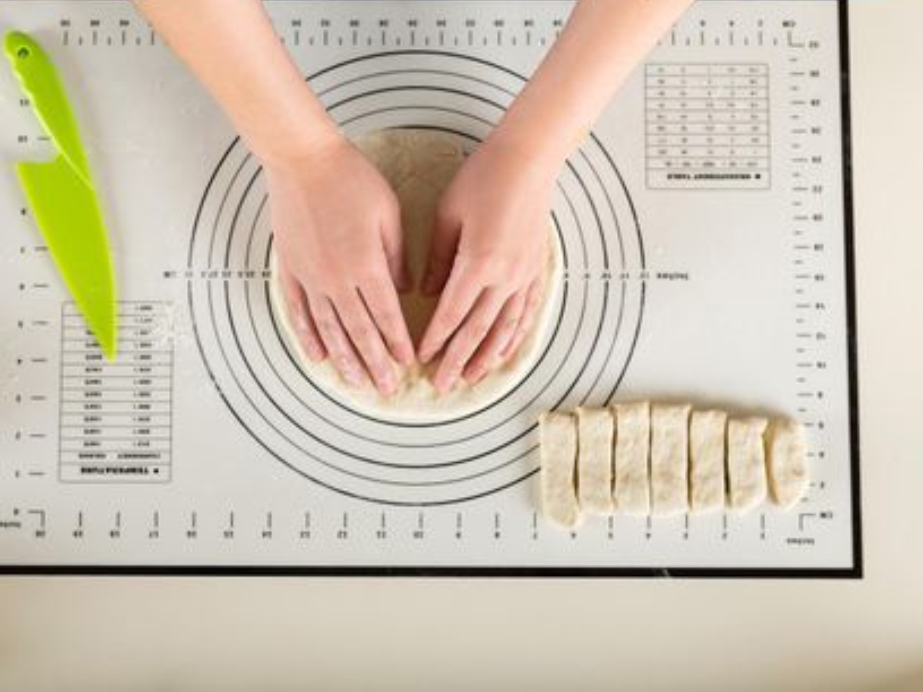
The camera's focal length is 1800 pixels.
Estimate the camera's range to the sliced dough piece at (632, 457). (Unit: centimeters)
118.9 cm

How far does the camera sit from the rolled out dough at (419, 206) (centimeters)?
120.7 cm

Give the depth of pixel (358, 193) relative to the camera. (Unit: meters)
1.132 m

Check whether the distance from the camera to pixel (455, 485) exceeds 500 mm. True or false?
True

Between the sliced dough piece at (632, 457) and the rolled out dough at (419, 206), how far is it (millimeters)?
219 mm

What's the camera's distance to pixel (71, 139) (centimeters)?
121.2 cm

